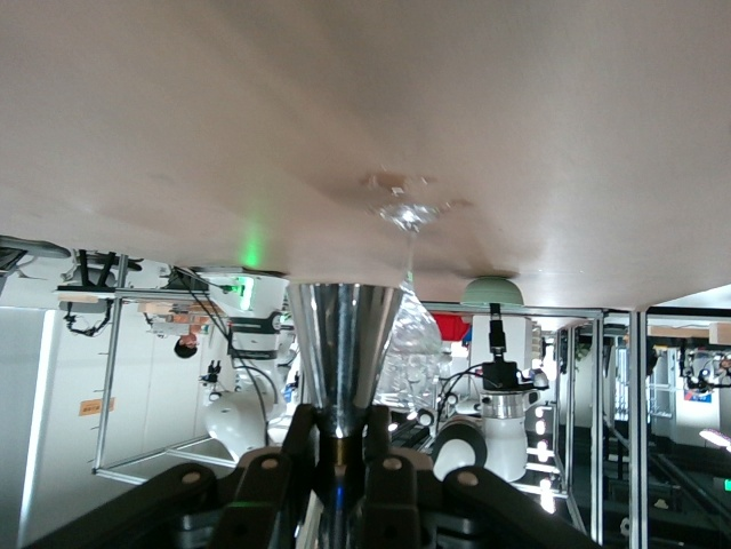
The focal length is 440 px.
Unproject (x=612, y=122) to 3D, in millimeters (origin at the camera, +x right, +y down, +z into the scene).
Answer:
(141, -90, 254)

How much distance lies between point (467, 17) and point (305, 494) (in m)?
0.185

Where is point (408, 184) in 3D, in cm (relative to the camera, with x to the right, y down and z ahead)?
(3.4, -8.1, 38.1)

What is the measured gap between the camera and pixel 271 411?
103.7 centimetres

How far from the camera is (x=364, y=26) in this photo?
0.186 m

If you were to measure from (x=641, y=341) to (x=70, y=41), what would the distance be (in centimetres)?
164.8

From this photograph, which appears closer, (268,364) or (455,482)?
(455,482)

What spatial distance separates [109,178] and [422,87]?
32.7 centimetres

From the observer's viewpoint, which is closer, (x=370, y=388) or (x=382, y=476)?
(x=382, y=476)

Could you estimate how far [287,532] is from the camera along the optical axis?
10.7 cm

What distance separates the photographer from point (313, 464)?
0.460 ft

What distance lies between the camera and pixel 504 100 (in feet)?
0.778

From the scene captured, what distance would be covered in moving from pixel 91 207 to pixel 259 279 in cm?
54.6

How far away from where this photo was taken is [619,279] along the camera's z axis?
85.1cm

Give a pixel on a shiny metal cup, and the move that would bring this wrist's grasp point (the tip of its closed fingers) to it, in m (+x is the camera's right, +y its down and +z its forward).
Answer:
[344, 344], offset (0.003, -0.042, -0.029)

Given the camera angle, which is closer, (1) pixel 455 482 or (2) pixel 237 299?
(1) pixel 455 482

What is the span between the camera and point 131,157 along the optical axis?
0.355 metres

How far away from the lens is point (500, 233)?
1.761 ft
